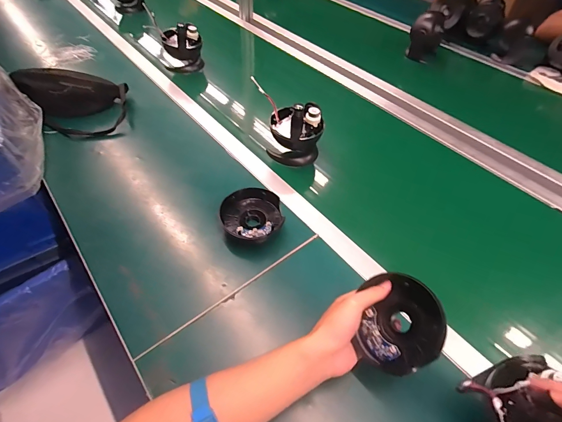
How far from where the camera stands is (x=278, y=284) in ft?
1.742

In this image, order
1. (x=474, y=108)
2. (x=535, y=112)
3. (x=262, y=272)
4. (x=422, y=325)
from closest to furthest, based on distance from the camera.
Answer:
(x=422, y=325), (x=262, y=272), (x=535, y=112), (x=474, y=108)

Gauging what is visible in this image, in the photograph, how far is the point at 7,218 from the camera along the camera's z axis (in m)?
0.613

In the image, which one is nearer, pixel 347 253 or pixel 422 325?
pixel 422 325

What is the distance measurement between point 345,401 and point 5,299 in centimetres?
65.5

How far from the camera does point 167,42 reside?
0.873 m

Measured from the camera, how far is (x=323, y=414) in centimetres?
41.3

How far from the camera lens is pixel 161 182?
721mm

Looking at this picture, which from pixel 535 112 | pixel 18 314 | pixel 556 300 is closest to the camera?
pixel 18 314

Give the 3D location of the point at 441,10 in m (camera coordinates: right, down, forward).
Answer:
(0.539, -0.673, 1.076)

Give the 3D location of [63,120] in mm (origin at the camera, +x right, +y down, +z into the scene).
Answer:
(-503, -208, 741)

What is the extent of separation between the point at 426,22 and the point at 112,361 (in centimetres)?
130.1

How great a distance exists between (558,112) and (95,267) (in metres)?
1.395

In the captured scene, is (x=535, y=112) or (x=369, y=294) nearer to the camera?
(x=369, y=294)

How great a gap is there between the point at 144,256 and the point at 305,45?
915mm

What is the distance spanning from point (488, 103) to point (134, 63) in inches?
48.97

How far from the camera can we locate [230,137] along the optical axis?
0.783 m

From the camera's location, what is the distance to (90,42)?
0.988 m

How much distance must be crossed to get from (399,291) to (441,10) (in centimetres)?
108.8

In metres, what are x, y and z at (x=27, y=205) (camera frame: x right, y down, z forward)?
(-0.488, -0.011, 0.618)

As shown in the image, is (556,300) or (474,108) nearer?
(556,300)

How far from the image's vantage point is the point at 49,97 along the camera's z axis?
75.1 centimetres

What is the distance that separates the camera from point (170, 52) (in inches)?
35.45
